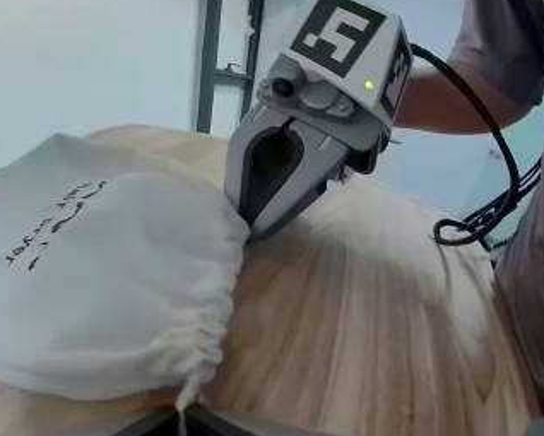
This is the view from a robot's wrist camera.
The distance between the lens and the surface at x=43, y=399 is 6.9 cm.
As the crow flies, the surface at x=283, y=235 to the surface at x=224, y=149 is 29.4 cm.
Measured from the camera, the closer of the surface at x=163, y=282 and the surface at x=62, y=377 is the surface at x=62, y=377.
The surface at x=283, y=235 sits 25.3 cm from the camera.
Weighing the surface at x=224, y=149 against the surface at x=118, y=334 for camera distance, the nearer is the surface at x=118, y=334.
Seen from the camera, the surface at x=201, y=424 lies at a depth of 7.2 cm.
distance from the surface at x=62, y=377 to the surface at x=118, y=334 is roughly 3.7 cm
